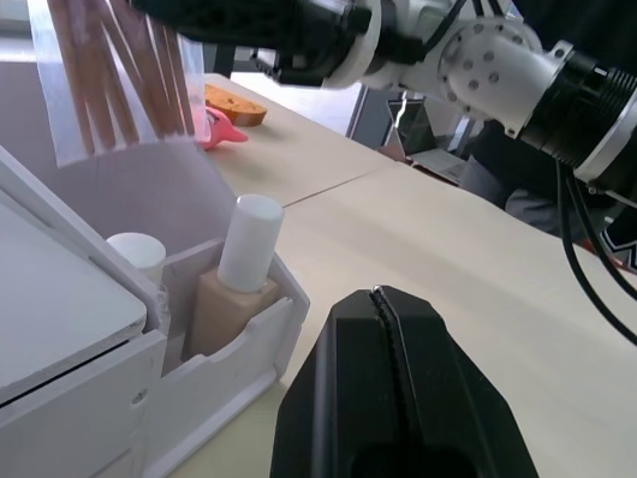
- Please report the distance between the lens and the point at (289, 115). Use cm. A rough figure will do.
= 79
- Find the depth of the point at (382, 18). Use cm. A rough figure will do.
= 27
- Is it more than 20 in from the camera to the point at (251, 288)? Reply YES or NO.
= NO.
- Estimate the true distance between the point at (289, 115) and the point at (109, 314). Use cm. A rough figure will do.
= 69
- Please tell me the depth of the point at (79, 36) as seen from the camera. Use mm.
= 222
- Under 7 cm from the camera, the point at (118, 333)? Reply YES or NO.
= NO.
